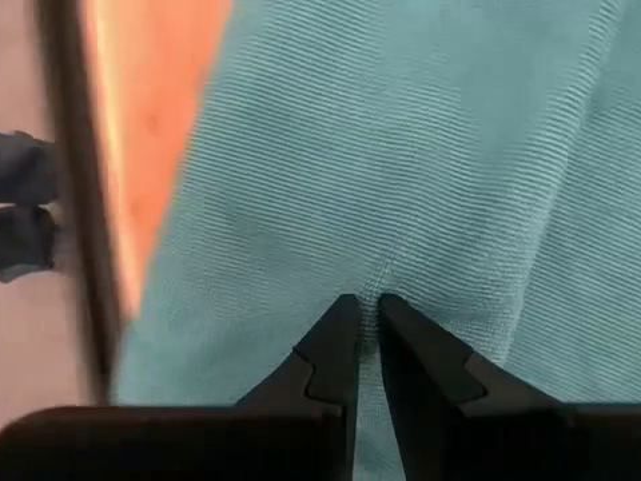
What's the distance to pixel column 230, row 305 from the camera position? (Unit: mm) 112 mm
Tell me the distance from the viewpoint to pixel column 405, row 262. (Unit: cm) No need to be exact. 10 cm
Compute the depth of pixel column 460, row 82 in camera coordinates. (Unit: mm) 103 mm
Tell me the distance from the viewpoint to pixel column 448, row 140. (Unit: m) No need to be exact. 0.10 m
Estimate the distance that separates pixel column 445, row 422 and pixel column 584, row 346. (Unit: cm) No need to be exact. 7 cm
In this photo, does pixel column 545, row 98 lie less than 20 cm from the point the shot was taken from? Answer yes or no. yes
